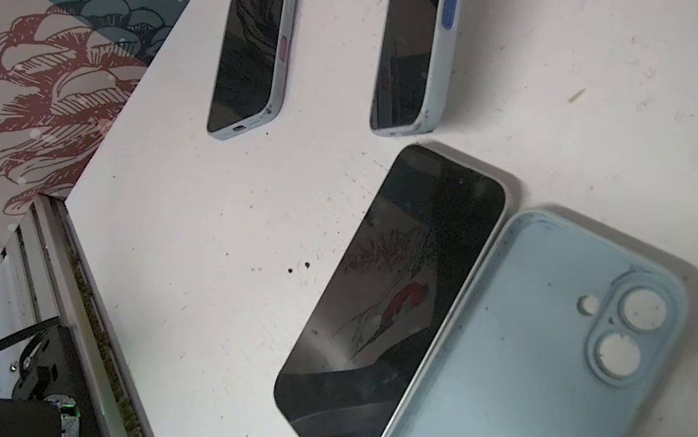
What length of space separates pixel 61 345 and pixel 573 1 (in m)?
0.431

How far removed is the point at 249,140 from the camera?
13.81 inches

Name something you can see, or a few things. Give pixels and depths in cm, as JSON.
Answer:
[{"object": "empty blue case", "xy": [501, 418], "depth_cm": 17.7}]

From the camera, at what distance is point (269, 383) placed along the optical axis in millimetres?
262

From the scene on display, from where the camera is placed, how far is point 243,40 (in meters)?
0.380

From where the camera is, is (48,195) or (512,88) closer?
(512,88)

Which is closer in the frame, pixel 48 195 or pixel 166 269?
pixel 166 269

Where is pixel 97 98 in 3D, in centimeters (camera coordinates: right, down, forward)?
(-28.3, -12.9, 56.5)

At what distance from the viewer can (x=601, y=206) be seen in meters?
0.179

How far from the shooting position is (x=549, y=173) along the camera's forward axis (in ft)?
0.647

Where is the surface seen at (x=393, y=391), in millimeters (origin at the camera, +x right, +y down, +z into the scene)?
(21, 71, 206)

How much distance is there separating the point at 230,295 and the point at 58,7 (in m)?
0.388

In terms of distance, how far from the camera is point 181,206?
1.242 ft

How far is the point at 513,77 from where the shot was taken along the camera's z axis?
22.4 cm

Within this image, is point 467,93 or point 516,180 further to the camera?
point 467,93

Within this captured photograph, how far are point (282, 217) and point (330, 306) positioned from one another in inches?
3.06

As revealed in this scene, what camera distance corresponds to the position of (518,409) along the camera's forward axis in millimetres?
174

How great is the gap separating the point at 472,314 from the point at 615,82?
11.4 cm
